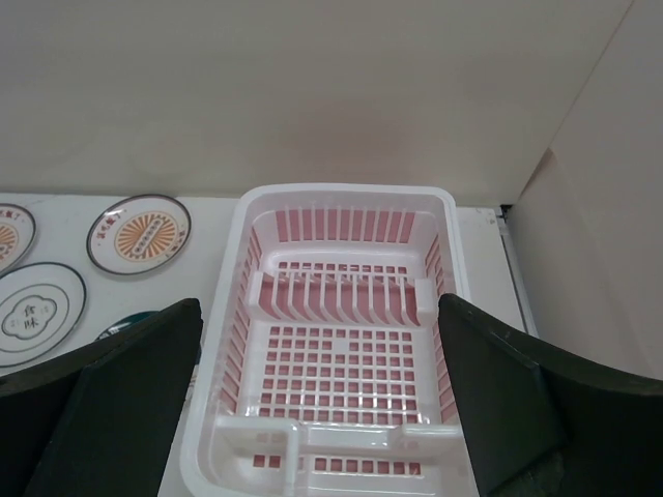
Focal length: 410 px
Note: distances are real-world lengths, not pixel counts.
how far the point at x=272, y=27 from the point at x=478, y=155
15.3 in

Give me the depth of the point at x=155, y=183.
30.0 in

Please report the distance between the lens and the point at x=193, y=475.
15.3 in

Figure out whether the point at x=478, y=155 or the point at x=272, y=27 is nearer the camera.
The point at x=272, y=27

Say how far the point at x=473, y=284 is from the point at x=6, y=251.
31.8 in

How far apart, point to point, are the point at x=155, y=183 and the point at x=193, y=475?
21.5 in

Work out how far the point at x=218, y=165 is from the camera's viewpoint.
28.5 in

